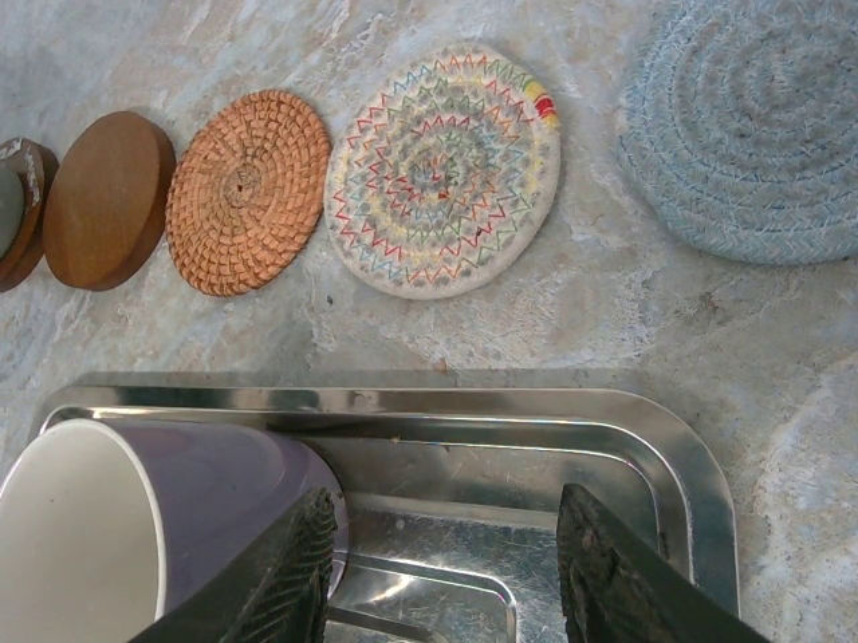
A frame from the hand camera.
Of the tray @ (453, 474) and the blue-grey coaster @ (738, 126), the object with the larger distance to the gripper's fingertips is the blue-grey coaster.
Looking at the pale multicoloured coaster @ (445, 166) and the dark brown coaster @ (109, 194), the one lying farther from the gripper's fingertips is the dark brown coaster.
